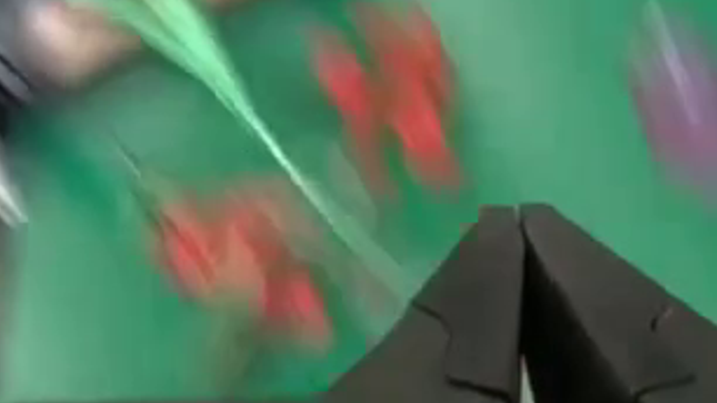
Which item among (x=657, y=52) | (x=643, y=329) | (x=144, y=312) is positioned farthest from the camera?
(x=144, y=312)

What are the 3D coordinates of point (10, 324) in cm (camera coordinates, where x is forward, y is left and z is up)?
(64.8, 27.4, -9.6)

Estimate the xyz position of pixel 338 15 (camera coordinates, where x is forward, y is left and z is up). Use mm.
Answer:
(670, 16, 167)

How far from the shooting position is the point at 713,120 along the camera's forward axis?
1.460ft

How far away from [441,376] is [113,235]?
621mm

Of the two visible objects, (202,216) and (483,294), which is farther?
(202,216)

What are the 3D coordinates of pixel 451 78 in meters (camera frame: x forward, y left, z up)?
(0.568, -0.072, 0.094)

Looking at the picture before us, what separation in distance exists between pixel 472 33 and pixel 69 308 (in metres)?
0.381

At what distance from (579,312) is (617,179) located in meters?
0.411

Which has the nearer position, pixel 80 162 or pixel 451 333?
pixel 451 333

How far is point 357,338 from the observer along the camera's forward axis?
0.487 metres

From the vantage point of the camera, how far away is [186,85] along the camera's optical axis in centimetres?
71.6

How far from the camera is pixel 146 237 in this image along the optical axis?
2.066 ft

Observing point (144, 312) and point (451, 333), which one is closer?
point (451, 333)

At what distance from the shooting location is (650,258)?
0.423 meters

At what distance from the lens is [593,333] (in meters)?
0.068

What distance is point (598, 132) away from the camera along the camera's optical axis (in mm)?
482

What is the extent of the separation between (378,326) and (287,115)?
22.0 centimetres

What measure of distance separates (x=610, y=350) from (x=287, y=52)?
0.633 m

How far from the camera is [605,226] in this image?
1.463 ft

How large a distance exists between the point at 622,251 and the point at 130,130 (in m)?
0.472

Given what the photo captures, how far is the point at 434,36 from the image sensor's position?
0.578 metres

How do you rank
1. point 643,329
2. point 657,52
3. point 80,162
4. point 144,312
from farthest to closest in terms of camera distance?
point 80,162, point 144,312, point 657,52, point 643,329
